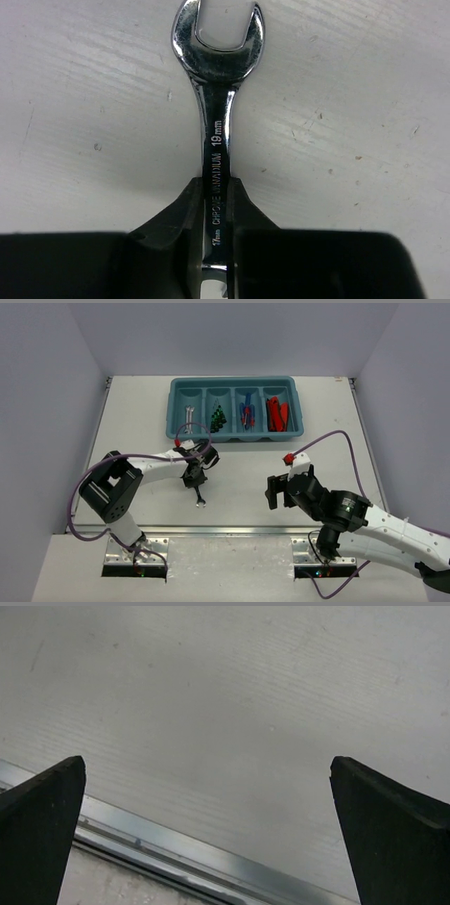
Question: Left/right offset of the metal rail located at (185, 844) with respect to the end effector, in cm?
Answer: Probably 1.6 cm to the left.

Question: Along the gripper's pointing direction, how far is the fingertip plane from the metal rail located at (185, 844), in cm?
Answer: Something like 4.2 cm.

